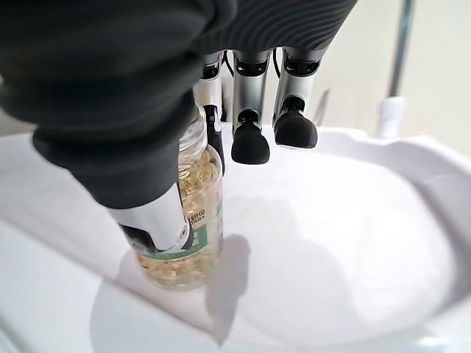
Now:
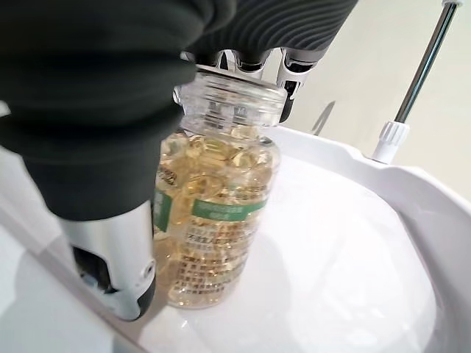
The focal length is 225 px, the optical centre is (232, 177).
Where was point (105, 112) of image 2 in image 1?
on the gripper
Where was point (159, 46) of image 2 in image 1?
on the gripper
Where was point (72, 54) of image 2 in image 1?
on the gripper
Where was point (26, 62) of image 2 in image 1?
on the gripper
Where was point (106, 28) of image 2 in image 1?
on the gripper
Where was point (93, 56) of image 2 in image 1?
on the gripper
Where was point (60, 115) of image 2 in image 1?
on the gripper
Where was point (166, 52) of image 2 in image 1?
on the gripper
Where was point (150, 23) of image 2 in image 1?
on the gripper
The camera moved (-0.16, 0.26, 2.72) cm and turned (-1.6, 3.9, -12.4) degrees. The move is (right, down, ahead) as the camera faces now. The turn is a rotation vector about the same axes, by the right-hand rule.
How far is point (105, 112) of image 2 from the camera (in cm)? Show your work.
Match in image 1: it moves with the camera, so can't triangulate
Depth by eye ≈ 3.8 cm
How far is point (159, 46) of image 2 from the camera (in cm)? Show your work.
Match in image 1: it moves with the camera, so can't triangulate
Depth by eye ≈ 3.8 cm
